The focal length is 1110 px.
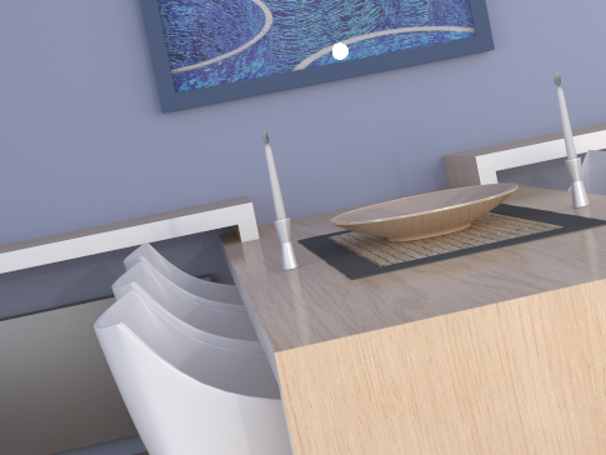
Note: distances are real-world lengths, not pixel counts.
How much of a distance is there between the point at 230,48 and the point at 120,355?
221 centimetres

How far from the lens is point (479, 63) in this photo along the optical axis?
4151mm

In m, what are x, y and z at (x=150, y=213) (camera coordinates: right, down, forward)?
(-0.55, -0.05, 4.05)

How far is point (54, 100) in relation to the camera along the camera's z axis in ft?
13.1

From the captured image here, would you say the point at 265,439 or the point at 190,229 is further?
the point at 190,229

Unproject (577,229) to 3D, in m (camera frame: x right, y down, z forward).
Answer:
(0.60, 0.00, 2.41)

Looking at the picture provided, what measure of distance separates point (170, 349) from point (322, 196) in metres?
1.84

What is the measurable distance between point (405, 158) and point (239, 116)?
64 cm

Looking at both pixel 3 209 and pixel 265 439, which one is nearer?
pixel 265 439

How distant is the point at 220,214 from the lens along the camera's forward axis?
3623mm

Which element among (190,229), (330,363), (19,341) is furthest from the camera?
(19,341)

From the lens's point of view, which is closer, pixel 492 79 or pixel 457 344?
pixel 457 344

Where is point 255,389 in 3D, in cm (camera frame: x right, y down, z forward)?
(-10, 34, 238)

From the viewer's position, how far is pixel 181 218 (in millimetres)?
3610

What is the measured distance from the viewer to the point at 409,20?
4039 millimetres

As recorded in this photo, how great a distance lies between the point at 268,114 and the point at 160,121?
15.5 inches

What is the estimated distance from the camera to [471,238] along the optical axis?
2.62 meters

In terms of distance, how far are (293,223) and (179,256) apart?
0.45 meters

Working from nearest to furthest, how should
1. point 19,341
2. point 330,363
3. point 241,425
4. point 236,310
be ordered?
point 330,363 → point 241,425 → point 236,310 → point 19,341

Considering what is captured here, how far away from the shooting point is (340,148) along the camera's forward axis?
13.5 ft

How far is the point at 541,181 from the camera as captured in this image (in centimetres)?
421

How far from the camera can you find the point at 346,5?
4.01 m

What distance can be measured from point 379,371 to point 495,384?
193 mm
